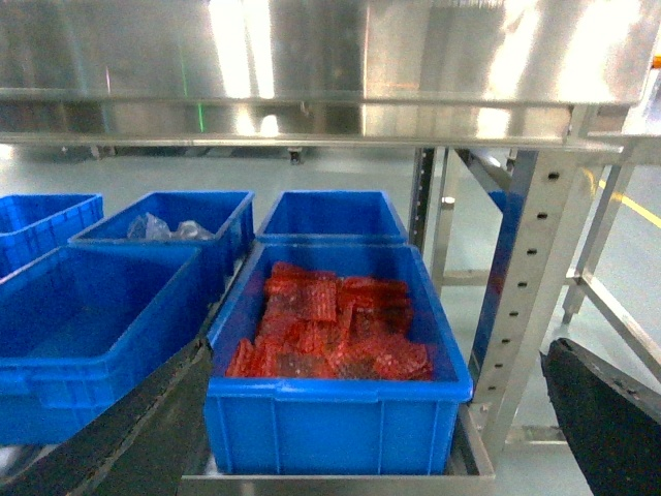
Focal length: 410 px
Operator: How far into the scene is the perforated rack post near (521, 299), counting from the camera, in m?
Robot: about 0.548 meters
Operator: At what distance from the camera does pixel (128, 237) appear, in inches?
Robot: about 43.9 inches
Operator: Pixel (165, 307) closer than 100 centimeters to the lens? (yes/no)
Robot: yes
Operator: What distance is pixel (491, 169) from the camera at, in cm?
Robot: about 76.1 centimeters
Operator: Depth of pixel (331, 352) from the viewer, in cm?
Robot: about 68.1 centimeters
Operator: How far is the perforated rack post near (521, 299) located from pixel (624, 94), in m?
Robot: about 0.315 meters
